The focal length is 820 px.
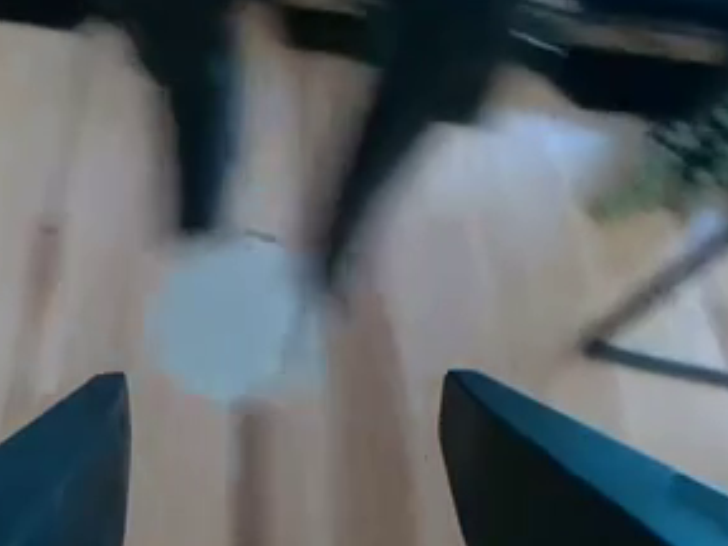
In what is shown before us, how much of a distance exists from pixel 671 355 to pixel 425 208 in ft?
0.55

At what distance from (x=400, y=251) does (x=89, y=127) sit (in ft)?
0.60

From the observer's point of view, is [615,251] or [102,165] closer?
[102,165]

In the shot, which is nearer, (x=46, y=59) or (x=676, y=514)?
(x=676, y=514)

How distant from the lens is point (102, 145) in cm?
41.2

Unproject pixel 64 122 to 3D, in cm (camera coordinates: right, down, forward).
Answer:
(-15.7, -7.9, 40.9)

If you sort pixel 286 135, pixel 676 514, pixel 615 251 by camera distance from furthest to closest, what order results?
1. pixel 615 251
2. pixel 286 135
3. pixel 676 514

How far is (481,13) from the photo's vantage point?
0.17 meters

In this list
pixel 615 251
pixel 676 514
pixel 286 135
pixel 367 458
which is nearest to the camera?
pixel 676 514

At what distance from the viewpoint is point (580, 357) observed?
48.5 cm

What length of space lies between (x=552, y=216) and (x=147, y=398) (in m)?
0.31

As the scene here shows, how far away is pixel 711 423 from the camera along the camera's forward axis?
1.651ft

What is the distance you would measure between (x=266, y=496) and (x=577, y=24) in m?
0.24

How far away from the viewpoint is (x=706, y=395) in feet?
1.69

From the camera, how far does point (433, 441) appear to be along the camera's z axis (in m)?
0.40

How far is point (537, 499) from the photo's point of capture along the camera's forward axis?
8.5cm

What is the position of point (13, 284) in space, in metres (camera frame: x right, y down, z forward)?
(-0.155, 0.005, 0.343)

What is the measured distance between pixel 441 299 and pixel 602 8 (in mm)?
292

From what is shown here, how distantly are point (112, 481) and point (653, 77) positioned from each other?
5.84 inches

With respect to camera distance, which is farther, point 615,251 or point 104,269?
point 615,251

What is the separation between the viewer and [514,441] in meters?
0.09

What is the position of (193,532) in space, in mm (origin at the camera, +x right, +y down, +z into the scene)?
(-68, 103, 321)

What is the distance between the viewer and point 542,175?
57.1 centimetres
